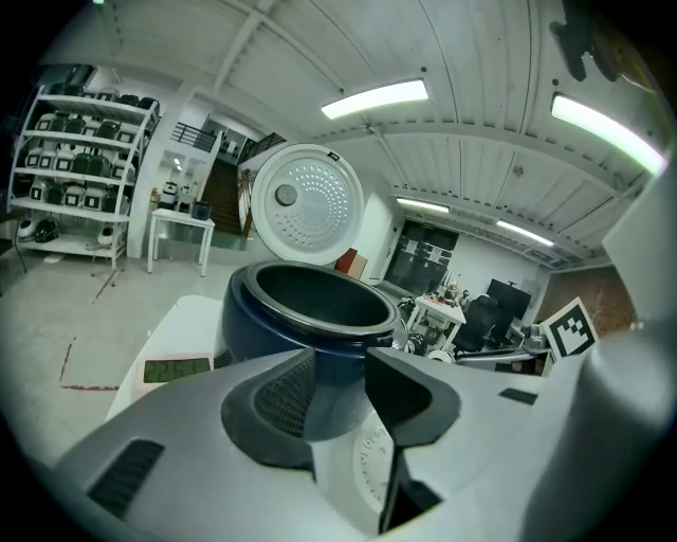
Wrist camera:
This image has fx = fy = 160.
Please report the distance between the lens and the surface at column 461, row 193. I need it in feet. 8.4ft
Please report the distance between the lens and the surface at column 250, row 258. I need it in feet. 9.8ft
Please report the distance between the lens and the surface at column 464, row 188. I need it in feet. 7.9ft
